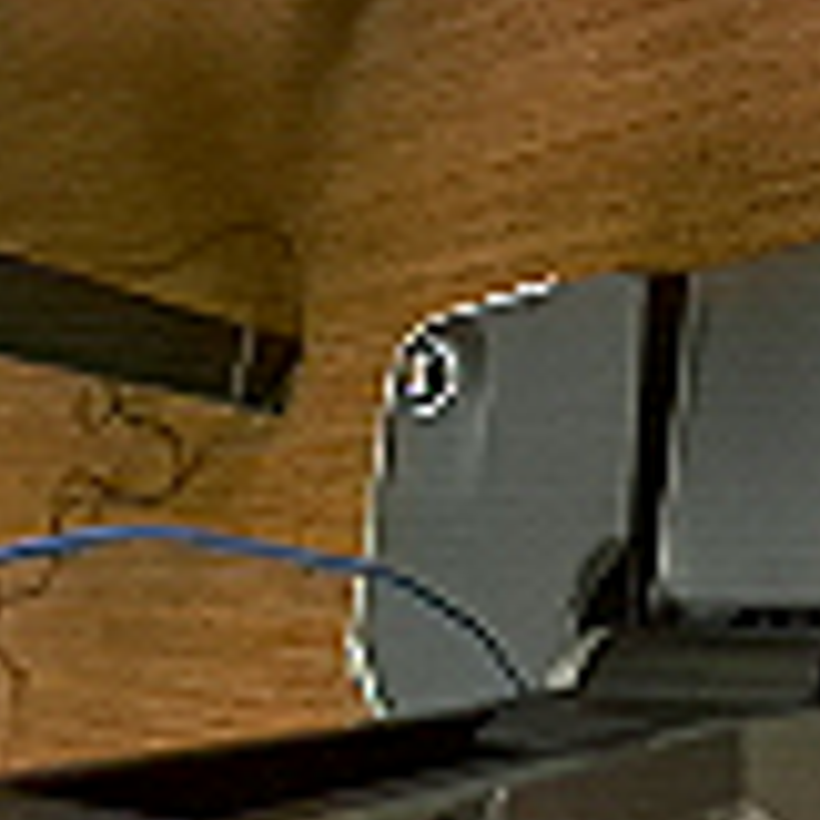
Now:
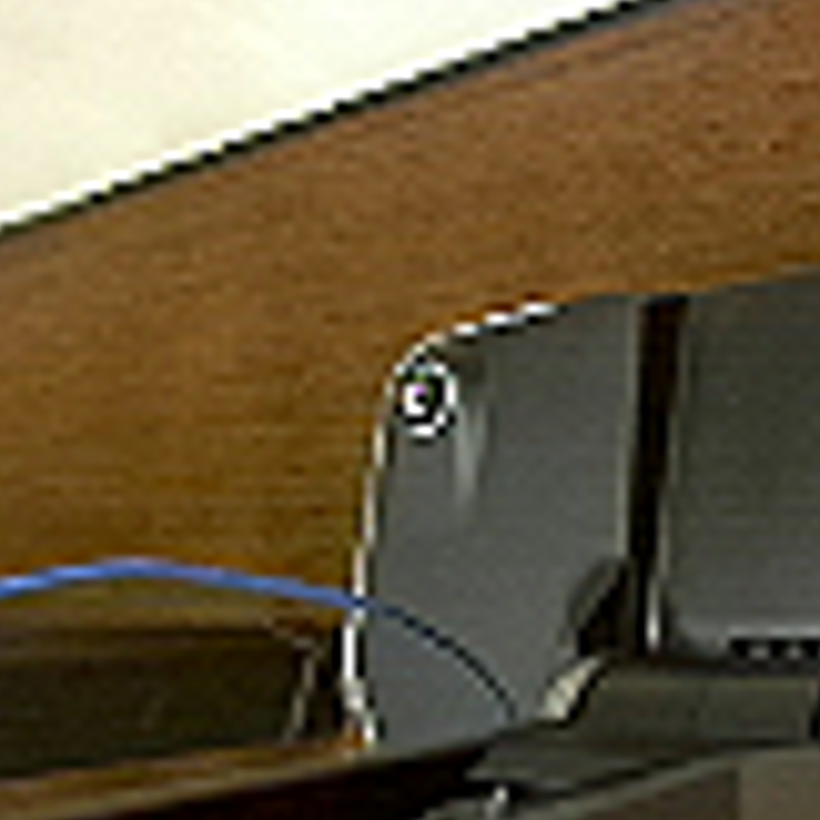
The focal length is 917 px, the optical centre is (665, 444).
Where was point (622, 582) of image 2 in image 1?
[624, 559]
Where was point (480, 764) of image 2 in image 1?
[490, 725]
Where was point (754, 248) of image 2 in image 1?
[756, 226]
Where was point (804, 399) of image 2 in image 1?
[806, 374]
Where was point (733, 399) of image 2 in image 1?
[736, 375]
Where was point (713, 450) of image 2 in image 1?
[716, 426]
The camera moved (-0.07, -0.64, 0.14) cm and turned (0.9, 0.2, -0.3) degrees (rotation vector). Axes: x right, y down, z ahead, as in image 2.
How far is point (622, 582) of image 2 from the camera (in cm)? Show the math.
Same point in image 1: (624, 559)
Lens distortion: small
With the camera's turn undone = (624, 559) rotated by (-0.9, -0.2, 0.3) degrees = (620, 573)
Parallax in y = 573 - 582 = -9 px, too small to triangulate
Estimated depth ≈ 54.0 cm
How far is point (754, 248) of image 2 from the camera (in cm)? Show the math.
Same point in image 1: (756, 226)
Lens distortion: small
With the camera's turn undone = (756, 226) rotated by (-0.9, -0.2, 0.3) degrees = (754, 242)
Parallax in y = 242 - 248 = -6 px, too small to triangulate
Estimated depth ≈ 83.4 cm
